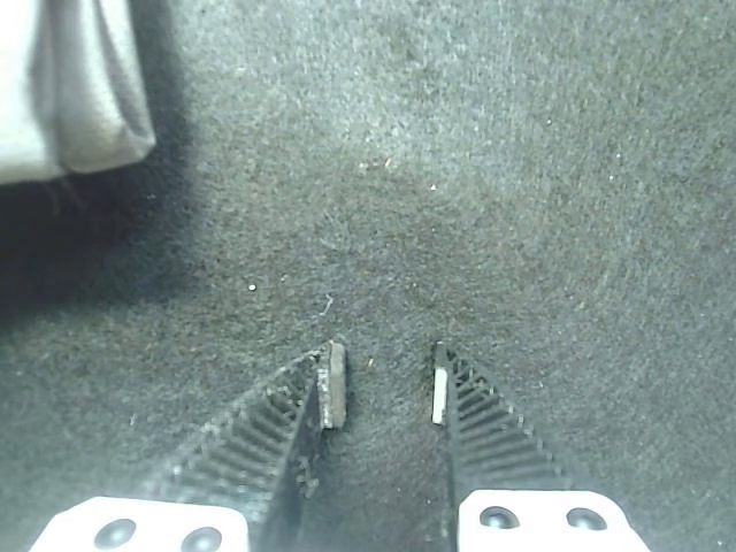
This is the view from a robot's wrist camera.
camera range to the surface at (145, 531) = 6.7 cm
camera range to the surface at (556, 519) = 6.8 cm
camera range to the surface at (240, 468) = 8.2 cm
